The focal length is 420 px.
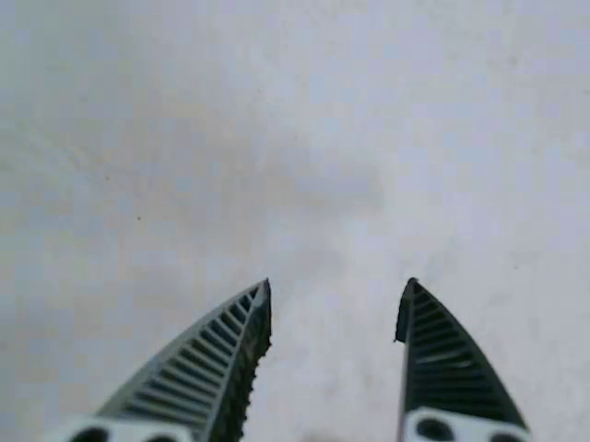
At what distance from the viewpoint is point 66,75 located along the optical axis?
0.153m

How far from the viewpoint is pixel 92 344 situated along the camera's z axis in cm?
15.0

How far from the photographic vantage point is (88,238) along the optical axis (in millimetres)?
152

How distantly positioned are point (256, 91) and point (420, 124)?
0.067m

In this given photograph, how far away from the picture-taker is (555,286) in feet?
0.565

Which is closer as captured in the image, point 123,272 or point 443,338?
point 443,338

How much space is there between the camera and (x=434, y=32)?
0.563ft

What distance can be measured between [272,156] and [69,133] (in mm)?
74

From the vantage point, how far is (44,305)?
0.149 metres

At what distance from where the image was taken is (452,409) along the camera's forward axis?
3.11 inches

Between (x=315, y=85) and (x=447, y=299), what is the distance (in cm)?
10.0

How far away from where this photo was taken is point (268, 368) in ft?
0.515

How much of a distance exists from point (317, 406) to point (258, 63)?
13.4 centimetres

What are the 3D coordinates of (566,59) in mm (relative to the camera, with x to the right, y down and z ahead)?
(117, -70, 178)

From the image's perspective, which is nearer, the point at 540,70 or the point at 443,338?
the point at 443,338

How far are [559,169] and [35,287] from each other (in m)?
0.210

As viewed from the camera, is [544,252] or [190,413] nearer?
[190,413]

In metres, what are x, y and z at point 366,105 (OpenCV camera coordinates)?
(0.029, -0.047, 0.167)

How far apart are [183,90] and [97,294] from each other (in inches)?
3.21

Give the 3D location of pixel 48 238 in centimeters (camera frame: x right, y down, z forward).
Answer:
(-8.8, 0.6, 15.0)

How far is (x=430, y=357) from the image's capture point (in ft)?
0.300
